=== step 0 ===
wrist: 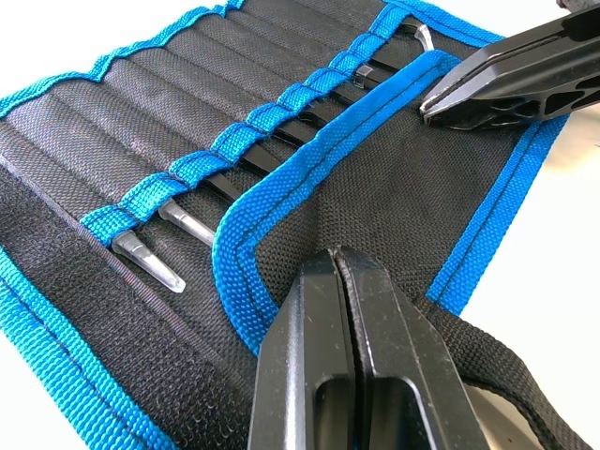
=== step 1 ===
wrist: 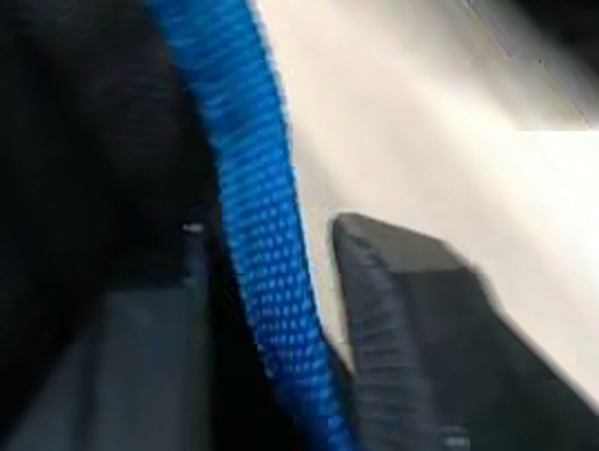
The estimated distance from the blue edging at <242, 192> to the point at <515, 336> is 3.2cm.
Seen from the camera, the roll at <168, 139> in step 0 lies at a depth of 11.8cm.
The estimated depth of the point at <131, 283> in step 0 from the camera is 9.2cm.
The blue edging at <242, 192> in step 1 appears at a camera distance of 9.3cm.
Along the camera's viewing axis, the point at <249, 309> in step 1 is 9.2cm out.
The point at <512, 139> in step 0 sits 13.6cm from the camera.
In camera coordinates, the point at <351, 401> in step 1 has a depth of 9.0cm.
